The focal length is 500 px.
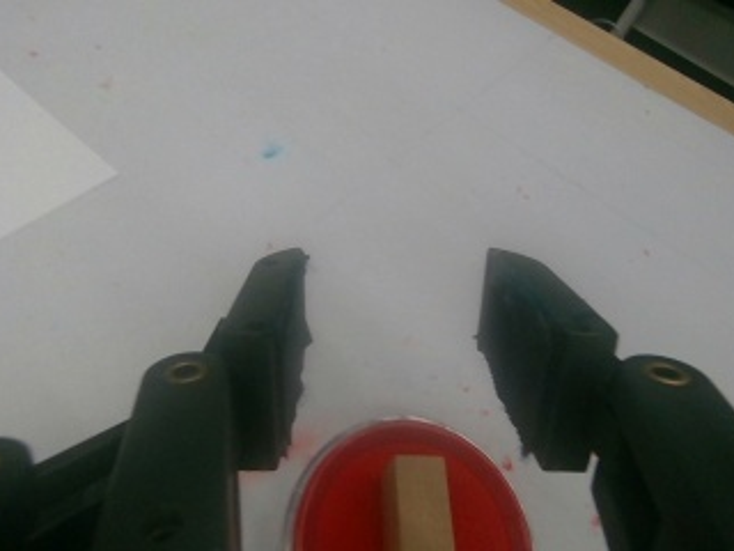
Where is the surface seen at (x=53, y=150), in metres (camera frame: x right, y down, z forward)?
(-0.145, -0.058, 0.226)

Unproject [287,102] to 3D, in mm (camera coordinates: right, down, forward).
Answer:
(-45, -98, 280)

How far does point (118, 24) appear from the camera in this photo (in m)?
0.287

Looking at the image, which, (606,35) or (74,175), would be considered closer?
(74,175)

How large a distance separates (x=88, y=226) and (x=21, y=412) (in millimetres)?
81

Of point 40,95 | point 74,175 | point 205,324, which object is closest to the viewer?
point 205,324

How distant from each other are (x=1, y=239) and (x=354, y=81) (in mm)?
204

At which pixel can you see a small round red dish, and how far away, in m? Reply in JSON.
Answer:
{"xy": [338, 492], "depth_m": 0.159}

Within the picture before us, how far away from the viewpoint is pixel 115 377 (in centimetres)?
17.6

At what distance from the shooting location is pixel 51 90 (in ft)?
0.809

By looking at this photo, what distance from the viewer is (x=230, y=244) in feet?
0.716

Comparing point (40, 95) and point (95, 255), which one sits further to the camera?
point (40, 95)

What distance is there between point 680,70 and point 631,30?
168mm

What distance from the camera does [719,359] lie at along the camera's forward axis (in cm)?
24.4

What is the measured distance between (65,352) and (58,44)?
187 millimetres

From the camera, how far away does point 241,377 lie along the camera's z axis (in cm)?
7.4

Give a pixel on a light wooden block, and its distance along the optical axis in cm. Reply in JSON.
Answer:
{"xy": [416, 497], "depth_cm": 14.1}

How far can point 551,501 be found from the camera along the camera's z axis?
186mm

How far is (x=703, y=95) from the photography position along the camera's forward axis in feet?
1.386
